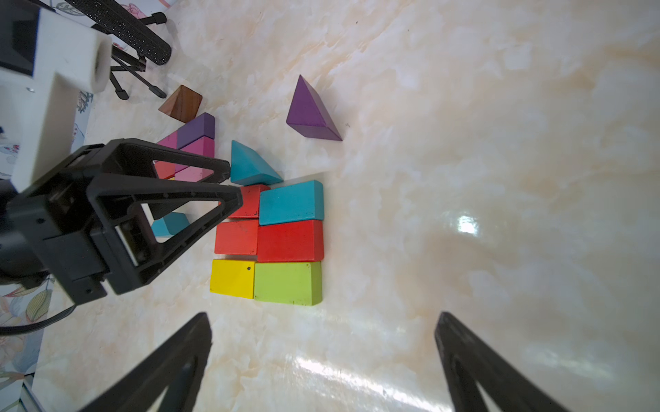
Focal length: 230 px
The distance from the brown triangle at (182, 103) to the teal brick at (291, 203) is 9.0 in.
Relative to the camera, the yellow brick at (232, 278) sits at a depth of 8.6 in.
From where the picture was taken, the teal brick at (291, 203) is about 7.7 in away.
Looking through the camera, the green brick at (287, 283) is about 7.3 in away.
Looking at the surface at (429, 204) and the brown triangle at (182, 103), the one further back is the brown triangle at (182, 103).
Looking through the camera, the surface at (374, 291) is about 6.5 in away.
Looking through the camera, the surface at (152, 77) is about 16.9 in away.
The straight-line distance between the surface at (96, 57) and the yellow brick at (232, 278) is 6.8 in.
